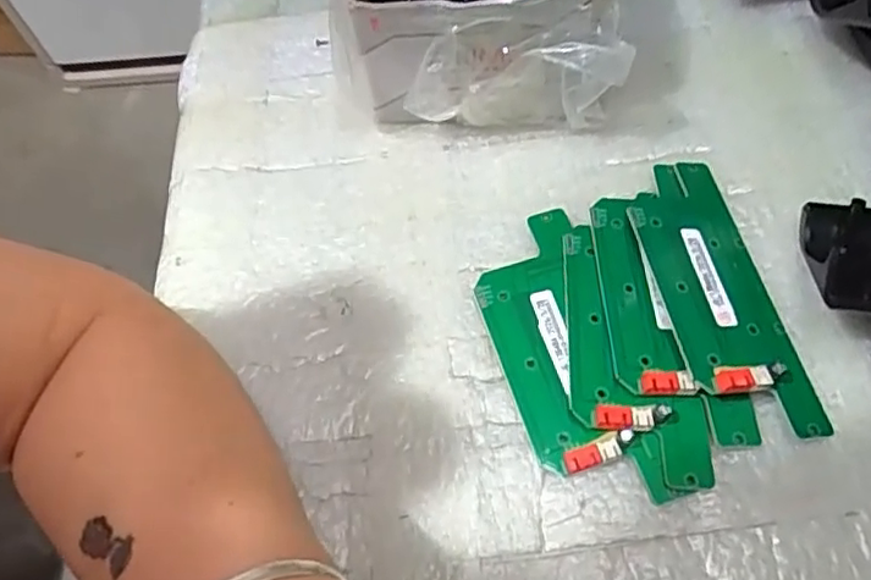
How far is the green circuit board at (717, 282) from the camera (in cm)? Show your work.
Edge pixels: (672, 163), (803, 438)
Physical span ≈ 13.0 cm
Apparent span = √((803 − 672)² + (438 − 163)²) = 305 px
Focal length ≈ 730 px
Depth = focal length × physical span / apparent span = 730 × 13.0 / 305 = 31.1 cm
